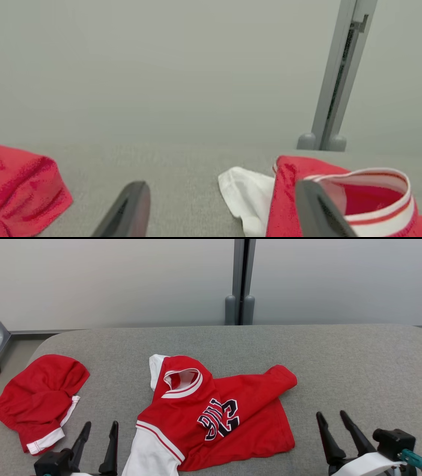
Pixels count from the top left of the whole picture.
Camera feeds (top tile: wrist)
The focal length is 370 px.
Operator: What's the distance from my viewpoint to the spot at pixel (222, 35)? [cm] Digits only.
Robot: 74.7
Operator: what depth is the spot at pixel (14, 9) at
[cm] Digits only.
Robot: 73.3
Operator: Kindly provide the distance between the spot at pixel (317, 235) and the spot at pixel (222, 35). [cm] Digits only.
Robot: 69.1
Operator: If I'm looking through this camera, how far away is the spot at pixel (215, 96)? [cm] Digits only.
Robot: 79.8
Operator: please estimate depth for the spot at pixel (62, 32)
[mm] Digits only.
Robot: 749
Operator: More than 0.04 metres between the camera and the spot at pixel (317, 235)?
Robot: Yes.
